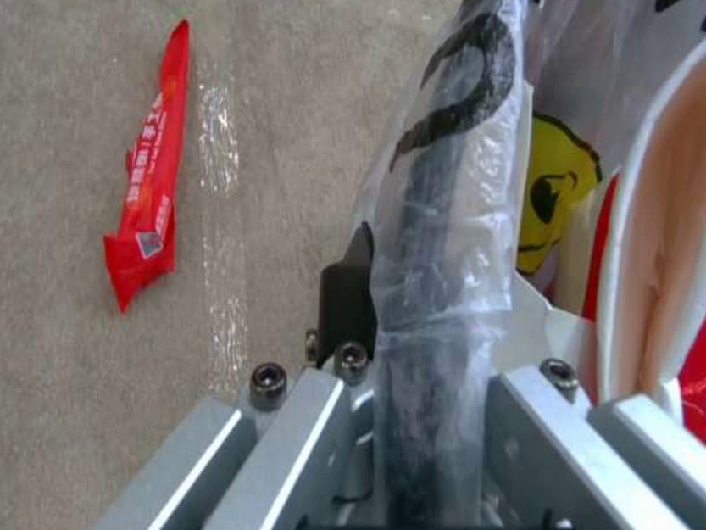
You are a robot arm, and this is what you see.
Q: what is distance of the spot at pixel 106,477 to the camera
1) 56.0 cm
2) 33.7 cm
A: 2) 33.7 cm
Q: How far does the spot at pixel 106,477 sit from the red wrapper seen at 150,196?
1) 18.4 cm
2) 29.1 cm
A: 1) 18.4 cm
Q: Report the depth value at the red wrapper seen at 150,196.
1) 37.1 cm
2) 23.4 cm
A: 1) 37.1 cm
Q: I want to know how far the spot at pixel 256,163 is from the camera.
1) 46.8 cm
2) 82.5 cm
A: 1) 46.8 cm
